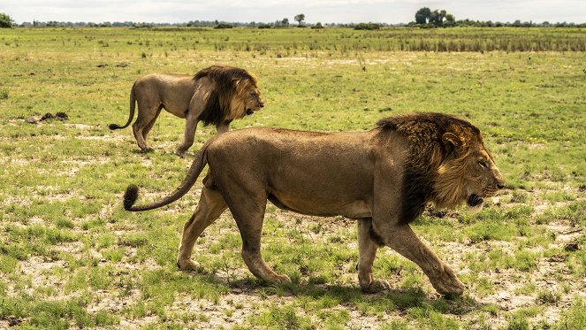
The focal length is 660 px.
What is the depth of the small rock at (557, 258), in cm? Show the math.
Endpoints: (549, 258), (567, 258)
Physical size ≈ 22.3 cm
Size in the image = 567 − 549 = 18 px
Depth = focal length × physical size / size in the image = 660 × 22.3 / 18 = 817.7 cm
